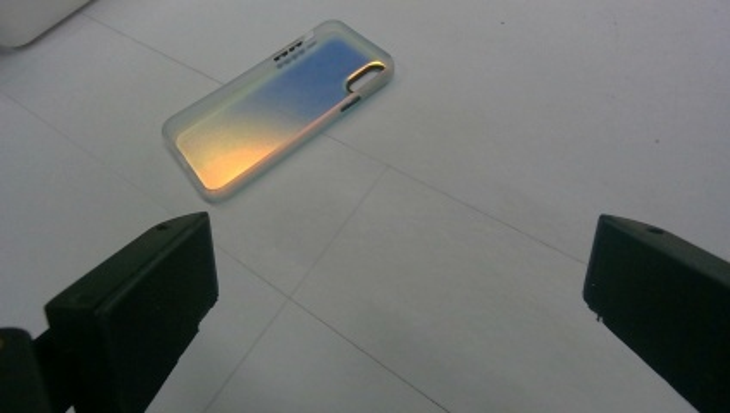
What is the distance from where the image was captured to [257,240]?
207mm

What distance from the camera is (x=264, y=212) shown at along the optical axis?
0.705 ft

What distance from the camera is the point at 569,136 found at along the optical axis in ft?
0.704

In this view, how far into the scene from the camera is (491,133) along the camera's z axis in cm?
22.1

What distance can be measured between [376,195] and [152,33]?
9.50 inches

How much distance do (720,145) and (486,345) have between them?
0.170 meters

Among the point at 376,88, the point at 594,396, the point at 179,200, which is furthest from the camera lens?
the point at 376,88

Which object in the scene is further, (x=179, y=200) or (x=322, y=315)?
(x=179, y=200)

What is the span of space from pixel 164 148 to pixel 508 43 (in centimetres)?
24.1

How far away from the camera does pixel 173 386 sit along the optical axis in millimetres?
178

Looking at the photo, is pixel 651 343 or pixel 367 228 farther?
pixel 367 228

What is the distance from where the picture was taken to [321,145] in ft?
0.760

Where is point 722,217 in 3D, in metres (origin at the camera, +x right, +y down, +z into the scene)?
(0.176, 0.006, 0.183)

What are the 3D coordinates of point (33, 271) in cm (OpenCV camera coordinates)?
(-19.1, 3.8, 21.4)

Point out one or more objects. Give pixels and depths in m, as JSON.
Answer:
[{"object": "phone case", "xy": [276, 107], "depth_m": 0.249}]

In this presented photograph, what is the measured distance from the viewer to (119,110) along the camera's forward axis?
0.266 metres

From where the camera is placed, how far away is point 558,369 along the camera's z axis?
0.163 m
